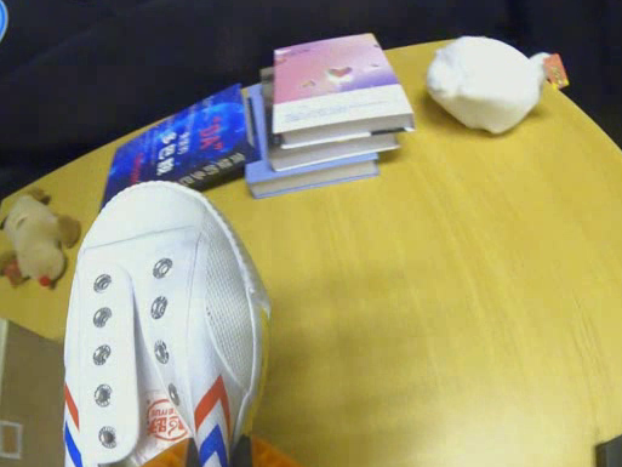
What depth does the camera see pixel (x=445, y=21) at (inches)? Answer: 27.2 in.
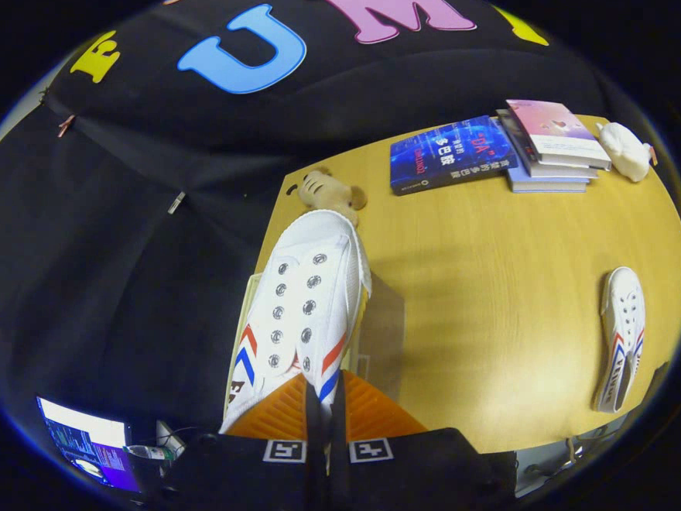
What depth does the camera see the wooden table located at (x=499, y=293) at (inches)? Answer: 12.7 in.
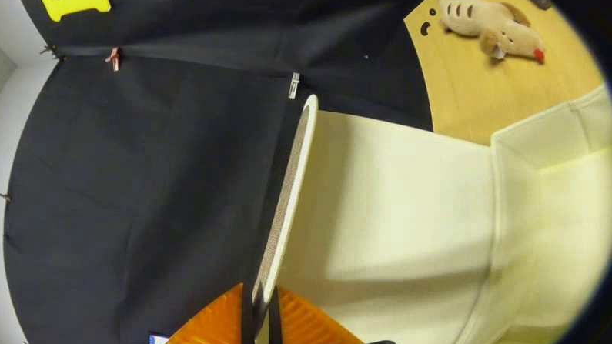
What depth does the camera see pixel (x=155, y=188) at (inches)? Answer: 26.2 in.
